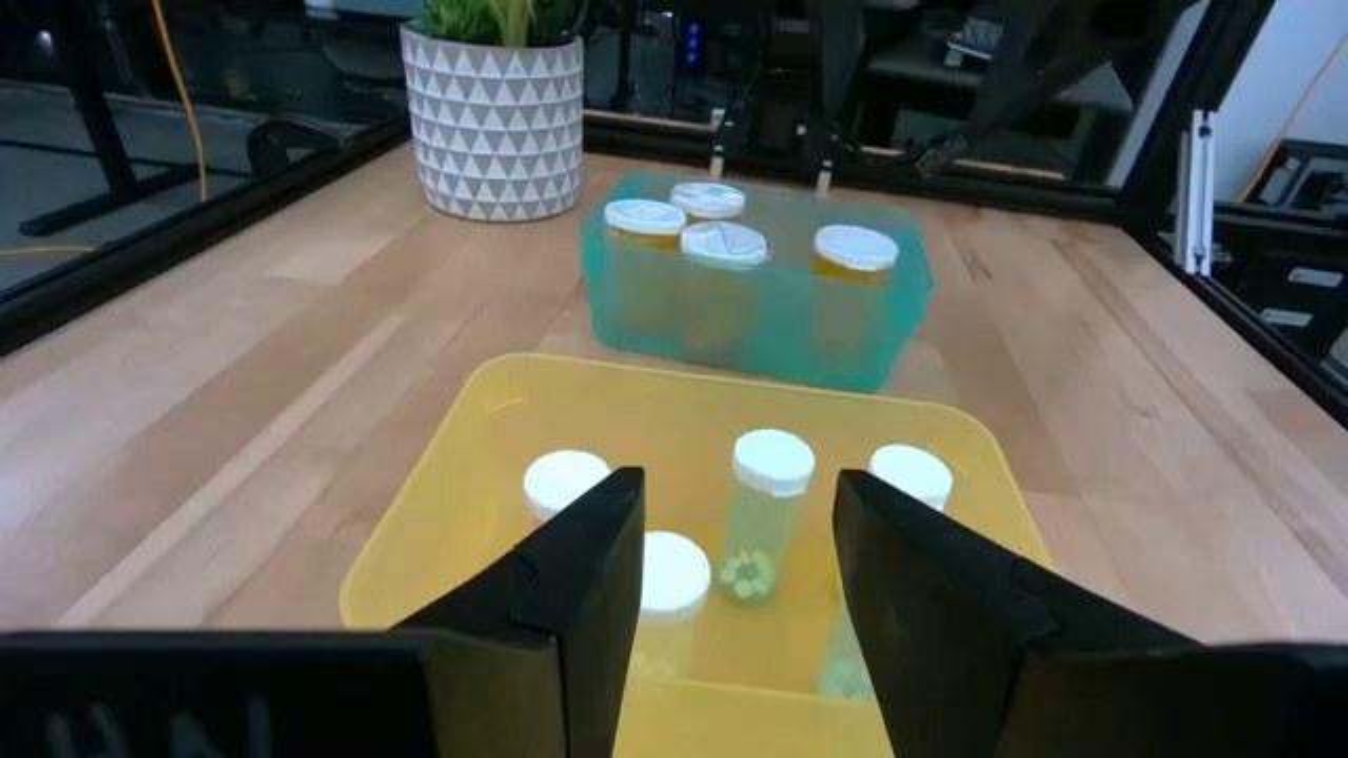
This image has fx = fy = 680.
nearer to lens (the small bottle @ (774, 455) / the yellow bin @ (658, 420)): the small bottle
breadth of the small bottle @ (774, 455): 2.2 cm
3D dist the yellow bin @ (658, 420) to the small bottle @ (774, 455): 5.5 cm
